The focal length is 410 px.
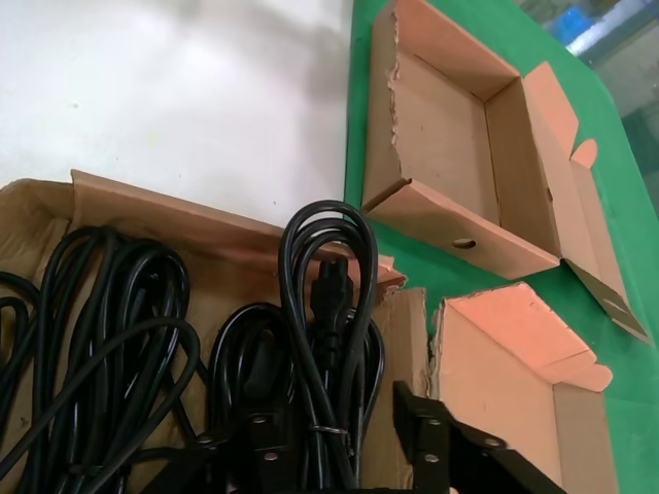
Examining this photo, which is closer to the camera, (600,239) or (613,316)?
(613,316)

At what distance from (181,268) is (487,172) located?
0.351 meters

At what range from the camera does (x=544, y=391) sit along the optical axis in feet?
1.112

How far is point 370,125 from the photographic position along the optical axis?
344 mm

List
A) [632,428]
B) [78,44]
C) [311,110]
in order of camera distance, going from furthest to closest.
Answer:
[632,428] > [311,110] > [78,44]

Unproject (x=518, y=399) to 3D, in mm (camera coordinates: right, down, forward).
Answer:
(142, 115, 304)

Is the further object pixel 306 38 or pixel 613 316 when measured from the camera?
pixel 613 316

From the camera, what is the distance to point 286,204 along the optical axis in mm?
300

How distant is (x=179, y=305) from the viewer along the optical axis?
19.8 cm

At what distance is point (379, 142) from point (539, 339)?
194 millimetres

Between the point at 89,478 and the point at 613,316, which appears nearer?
the point at 89,478

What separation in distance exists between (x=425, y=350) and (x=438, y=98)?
0.306 metres

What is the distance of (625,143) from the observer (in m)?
0.726

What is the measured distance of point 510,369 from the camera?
1.016 feet

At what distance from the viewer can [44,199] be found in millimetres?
186

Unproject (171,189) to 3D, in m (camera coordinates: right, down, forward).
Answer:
(-0.103, -0.038, 0.259)

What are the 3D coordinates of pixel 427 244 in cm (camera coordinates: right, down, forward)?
(8.0, -0.4, 33.7)

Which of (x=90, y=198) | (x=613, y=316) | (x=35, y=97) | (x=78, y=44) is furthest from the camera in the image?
(x=613, y=316)

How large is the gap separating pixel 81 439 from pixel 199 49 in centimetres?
28.4

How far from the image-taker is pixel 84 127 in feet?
0.807

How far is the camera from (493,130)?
467 mm

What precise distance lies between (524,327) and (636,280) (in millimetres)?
344

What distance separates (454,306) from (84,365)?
0.218 meters
